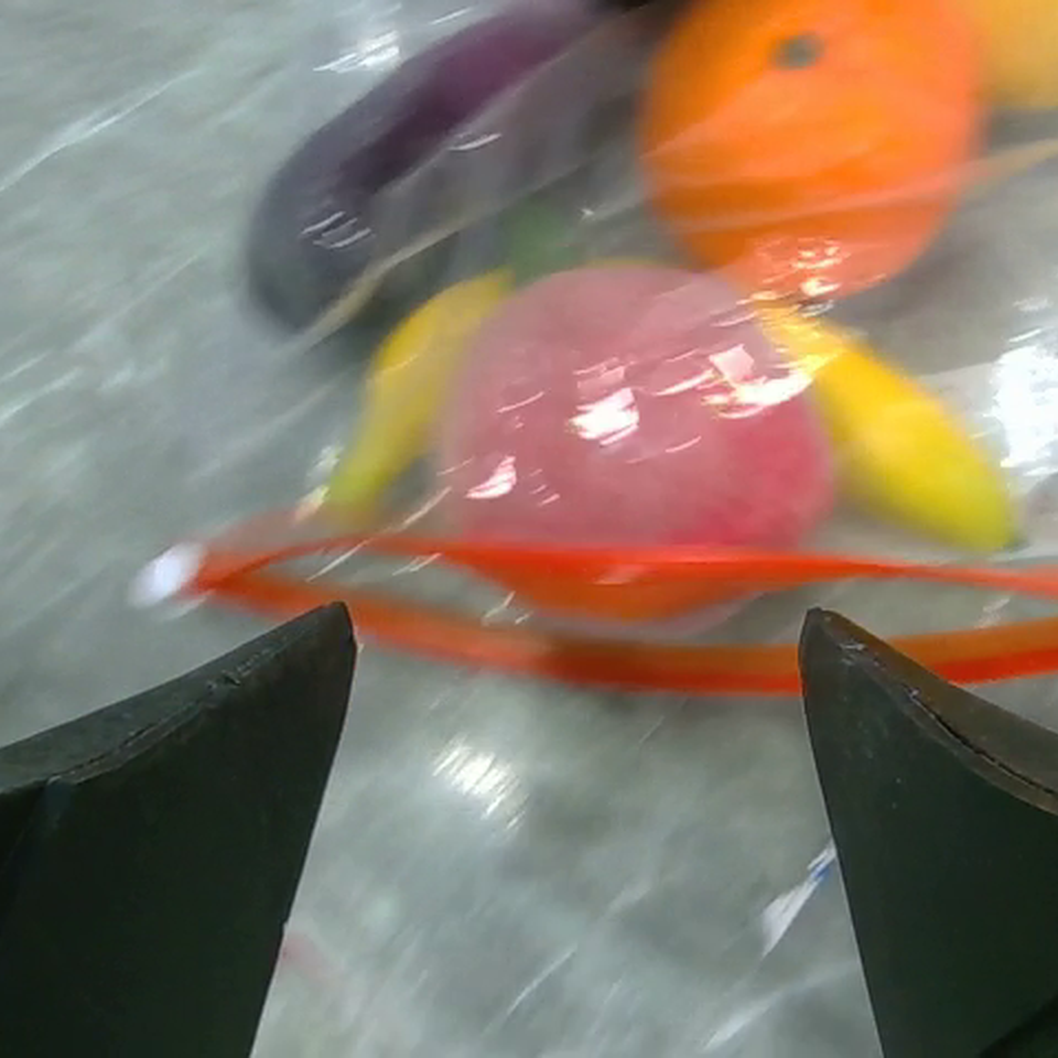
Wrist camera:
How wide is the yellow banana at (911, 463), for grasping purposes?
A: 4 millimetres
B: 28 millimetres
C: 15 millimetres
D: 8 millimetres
B
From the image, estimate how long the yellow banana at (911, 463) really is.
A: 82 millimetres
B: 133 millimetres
A
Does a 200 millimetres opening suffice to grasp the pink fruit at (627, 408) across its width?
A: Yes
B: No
A
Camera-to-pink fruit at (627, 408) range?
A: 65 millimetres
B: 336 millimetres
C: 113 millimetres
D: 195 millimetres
D
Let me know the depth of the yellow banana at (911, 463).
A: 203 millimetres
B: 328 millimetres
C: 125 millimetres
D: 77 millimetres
A
